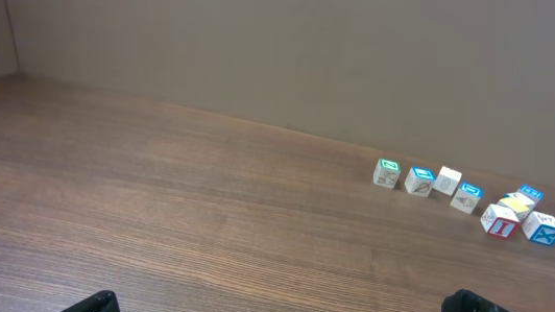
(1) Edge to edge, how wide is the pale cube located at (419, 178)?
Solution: Approximately 3.8 centimeters.
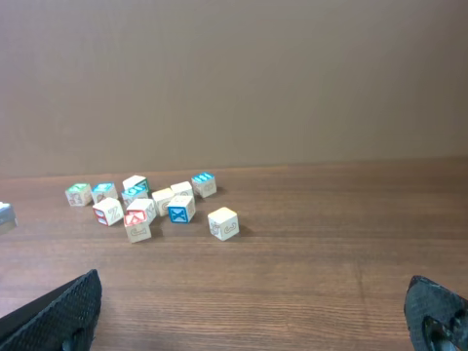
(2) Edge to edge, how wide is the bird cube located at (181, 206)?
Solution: Approximately 3.8 centimeters.
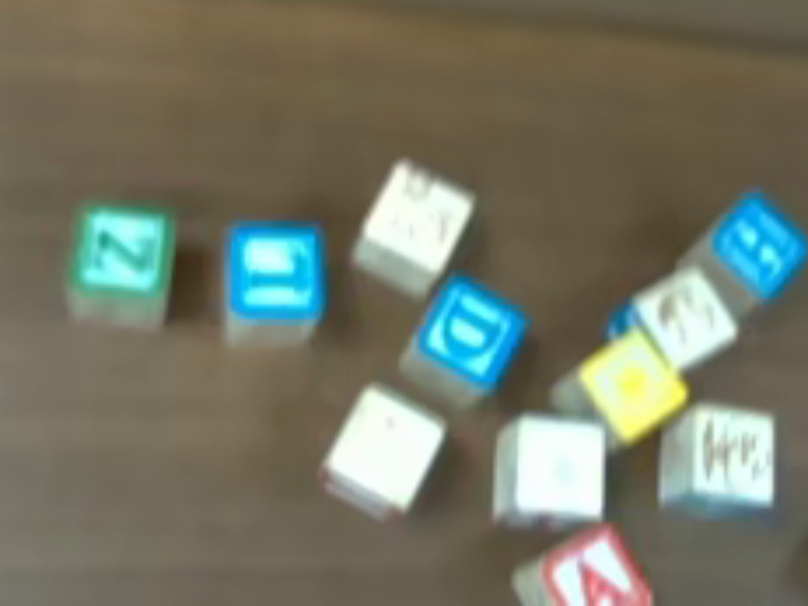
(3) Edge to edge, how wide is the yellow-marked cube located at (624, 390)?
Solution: Approximately 3.3 centimeters.
